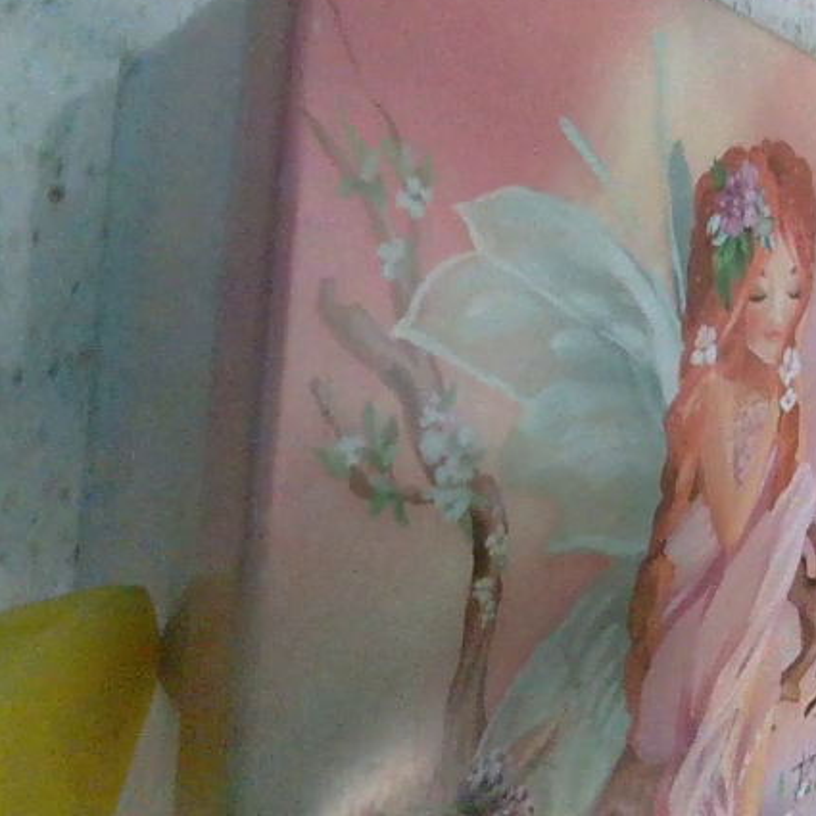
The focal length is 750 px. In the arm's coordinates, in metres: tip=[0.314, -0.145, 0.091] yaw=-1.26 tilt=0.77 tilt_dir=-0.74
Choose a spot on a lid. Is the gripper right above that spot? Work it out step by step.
Lid: pixel (507, 279)
Where the gripper would land: (497, 628)
Error right in the picture ~ -0.003 m
Error up in the picture ~ 0.043 m
Picture right, in the arm's axes = (cos(yaw), sin(yaw)) = (cos(-1.26), sin(-1.26)) = (0.306, -0.952)
Picture up, in the arm's axes = (-sin(yaw), cos(yaw)) = (0.952, 0.306)
Move = error right * picture right + error up * picture up = -0.003 * (0.306, -0.952) + 0.043 * (0.952, 0.306) = (0.040, 0.016) m
Target = tip + move = (0.314, -0.145) + (0.040, 0.016) = (0.354, -0.129) m
Length of the move = sqrt(0.040**2 + 0.016**2) = 0.043 m
Lined up (within 0.02 m)? 0.043 >= 0.02, so no
